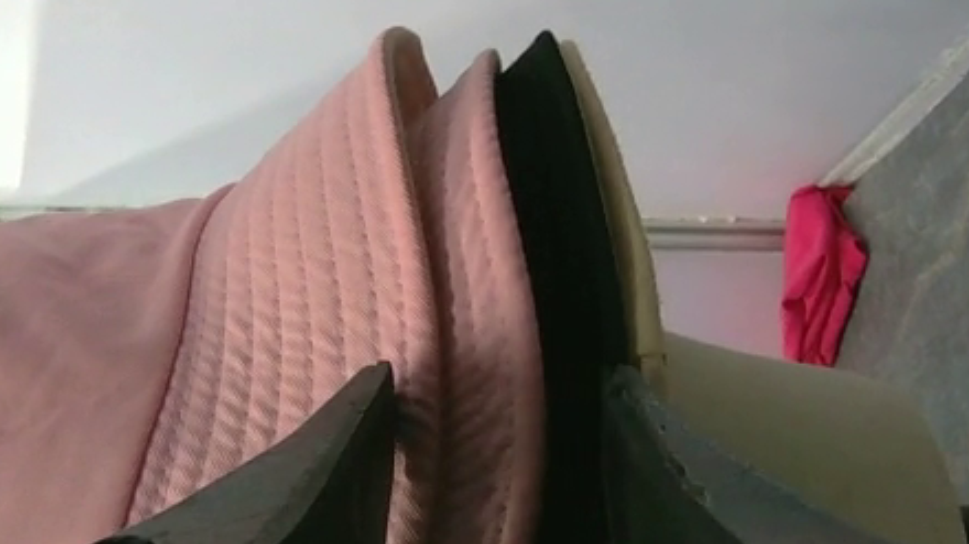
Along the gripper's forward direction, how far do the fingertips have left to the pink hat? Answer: roughly 2.0 cm
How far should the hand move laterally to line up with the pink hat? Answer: left: 8.9 cm
